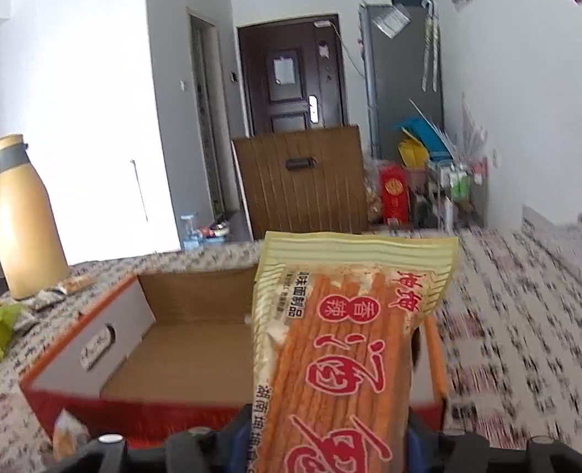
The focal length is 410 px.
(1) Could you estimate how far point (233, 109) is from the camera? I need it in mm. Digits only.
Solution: 4297
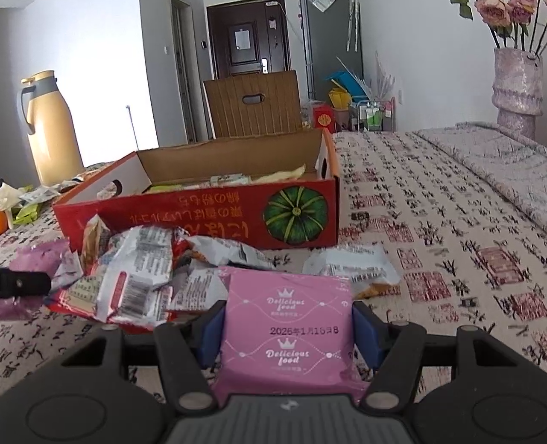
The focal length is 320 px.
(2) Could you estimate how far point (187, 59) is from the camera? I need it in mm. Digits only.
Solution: 3643
